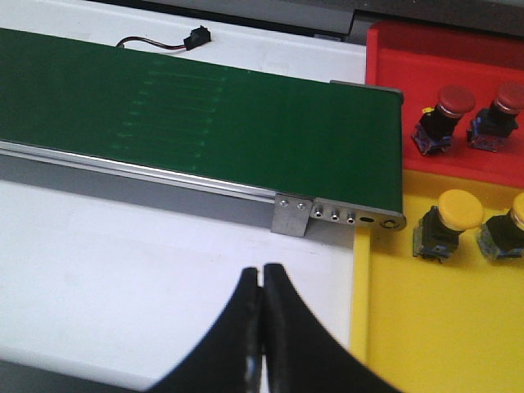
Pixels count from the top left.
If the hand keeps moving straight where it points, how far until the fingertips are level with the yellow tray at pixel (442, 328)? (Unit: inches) 7.6 inches
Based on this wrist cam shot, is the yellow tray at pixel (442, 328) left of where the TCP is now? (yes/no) No
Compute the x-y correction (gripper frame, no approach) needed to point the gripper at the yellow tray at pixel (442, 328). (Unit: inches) Right 6.1 inches; down 6.7 inches
